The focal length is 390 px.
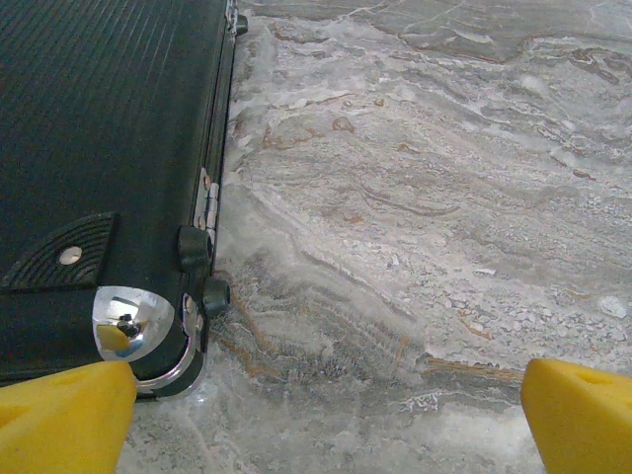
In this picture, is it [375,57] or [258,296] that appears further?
[375,57]

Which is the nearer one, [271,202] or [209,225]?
[209,225]

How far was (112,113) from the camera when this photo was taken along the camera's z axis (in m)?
0.142

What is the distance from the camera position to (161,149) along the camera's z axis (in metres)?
0.135

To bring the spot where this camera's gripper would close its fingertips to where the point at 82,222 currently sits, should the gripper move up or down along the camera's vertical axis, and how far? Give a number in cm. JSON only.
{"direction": "up", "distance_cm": 3.9}

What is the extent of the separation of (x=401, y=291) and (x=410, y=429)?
56 mm

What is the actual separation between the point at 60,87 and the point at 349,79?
7.00 inches

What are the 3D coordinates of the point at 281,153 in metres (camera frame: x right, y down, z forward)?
(-0.023, -0.049, 0.225)

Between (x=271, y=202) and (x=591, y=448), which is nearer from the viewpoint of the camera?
(x=591, y=448)

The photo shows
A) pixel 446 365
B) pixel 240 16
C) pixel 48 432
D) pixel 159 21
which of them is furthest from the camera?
pixel 240 16

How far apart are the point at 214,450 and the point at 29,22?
0.214m

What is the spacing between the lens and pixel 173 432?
137 mm

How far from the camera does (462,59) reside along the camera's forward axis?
0.285 meters

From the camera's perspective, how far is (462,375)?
14.9cm

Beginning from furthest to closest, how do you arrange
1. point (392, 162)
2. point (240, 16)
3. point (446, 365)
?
point (240, 16) > point (392, 162) > point (446, 365)

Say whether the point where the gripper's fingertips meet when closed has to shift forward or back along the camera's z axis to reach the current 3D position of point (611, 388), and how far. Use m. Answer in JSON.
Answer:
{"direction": "back", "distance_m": 0.020}

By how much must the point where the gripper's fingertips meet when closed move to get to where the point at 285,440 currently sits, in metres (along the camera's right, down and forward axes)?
(-0.014, 0.037, 0.043)

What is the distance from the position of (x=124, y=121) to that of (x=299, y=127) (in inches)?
4.64

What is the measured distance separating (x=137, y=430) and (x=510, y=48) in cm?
33.9

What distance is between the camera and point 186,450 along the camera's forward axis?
0.134 meters

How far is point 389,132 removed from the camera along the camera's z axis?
0.772ft

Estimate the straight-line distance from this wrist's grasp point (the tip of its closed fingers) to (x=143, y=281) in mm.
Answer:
55

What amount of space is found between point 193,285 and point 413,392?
8.9cm

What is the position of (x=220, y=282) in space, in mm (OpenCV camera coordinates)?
(-39, 18, 150)

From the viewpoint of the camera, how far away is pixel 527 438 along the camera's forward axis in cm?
13.5

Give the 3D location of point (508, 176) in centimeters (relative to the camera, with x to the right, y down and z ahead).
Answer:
(10.3, -3.4, 21.3)

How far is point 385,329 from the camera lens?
0.160 meters
